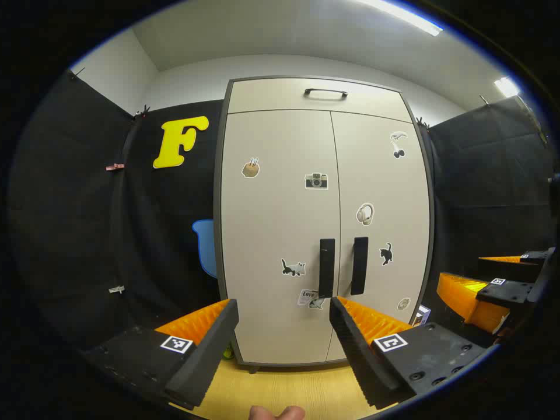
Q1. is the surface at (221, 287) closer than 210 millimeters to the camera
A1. no

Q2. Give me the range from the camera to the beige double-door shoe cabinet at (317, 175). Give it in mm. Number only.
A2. 389

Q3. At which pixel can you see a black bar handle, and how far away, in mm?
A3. (327, 90), 392 millimeters

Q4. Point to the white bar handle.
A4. no white bar handle visible

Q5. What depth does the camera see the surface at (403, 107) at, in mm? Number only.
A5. 378

